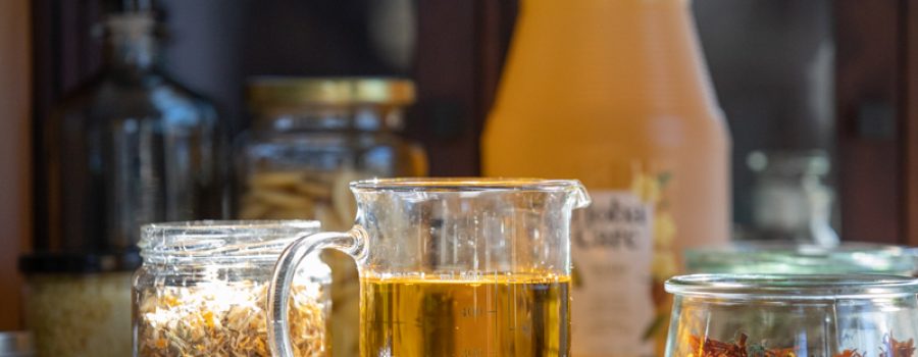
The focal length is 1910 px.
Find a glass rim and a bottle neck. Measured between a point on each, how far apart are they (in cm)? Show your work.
Glass rim: at (474, 186), depth ≈ 68.7 cm
Bottle neck: at (132, 43), depth ≈ 93.4 cm
Gap in the image plane ≈ 17.9 cm
Depth gap = 93.4 − 68.7 = 24.7 cm
Total distance = √(gap in the image plane² + depth gap²) = √(17.9² + 24.7²) = 30.5 cm
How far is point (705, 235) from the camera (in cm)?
88.5
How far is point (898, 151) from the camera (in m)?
1.017
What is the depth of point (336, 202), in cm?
90.0
